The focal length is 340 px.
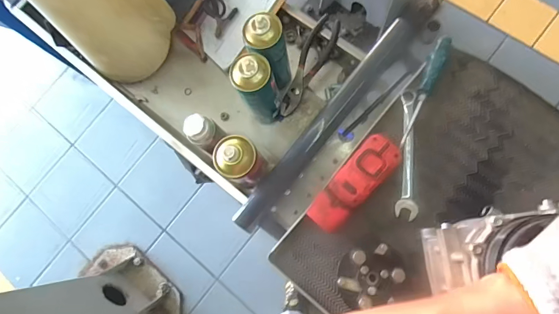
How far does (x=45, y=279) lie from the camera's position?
4.281ft

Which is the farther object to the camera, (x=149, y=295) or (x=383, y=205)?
(x=149, y=295)

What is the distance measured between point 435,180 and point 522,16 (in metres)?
1.327

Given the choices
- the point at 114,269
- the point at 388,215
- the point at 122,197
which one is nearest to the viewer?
the point at 388,215

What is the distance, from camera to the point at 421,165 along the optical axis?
1.704ft

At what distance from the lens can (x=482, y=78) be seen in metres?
0.518

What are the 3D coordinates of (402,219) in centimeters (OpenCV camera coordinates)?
(18.2, 9.3, 50.1)

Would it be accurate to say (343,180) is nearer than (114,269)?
Yes

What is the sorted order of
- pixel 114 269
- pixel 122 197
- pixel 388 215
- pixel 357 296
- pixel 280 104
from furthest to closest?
pixel 122 197 > pixel 114 269 > pixel 280 104 > pixel 388 215 > pixel 357 296

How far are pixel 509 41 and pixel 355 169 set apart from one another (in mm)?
1268

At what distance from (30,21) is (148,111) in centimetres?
35.9

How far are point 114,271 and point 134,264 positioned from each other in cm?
7.1

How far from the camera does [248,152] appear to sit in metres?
0.477

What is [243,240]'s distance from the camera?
4.379 ft

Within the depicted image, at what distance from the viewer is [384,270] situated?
47.4 centimetres

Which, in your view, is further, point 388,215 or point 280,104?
point 280,104

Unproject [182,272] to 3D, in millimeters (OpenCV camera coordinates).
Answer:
(-385, 459, 1327)

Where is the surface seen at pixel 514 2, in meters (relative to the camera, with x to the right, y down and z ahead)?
(0.965, -0.634, 1.412)

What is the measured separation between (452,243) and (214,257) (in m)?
1.097

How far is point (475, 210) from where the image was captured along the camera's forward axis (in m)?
0.497

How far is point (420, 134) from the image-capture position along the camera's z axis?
52.4 centimetres

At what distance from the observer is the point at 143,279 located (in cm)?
131.6

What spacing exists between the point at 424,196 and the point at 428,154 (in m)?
0.064
